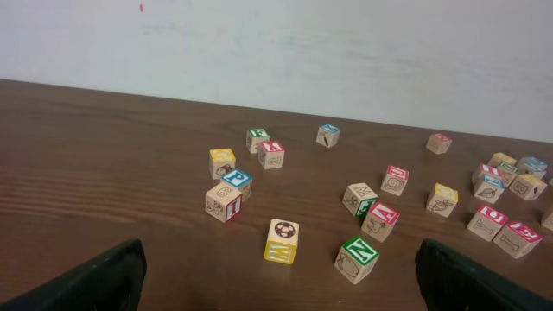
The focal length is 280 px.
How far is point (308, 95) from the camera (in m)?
0.608
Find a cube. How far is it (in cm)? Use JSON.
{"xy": [517, 238], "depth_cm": 33.6}
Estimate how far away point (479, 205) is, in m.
0.429
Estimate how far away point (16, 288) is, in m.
0.228
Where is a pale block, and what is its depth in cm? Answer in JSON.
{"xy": [488, 220], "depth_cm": 35.4}
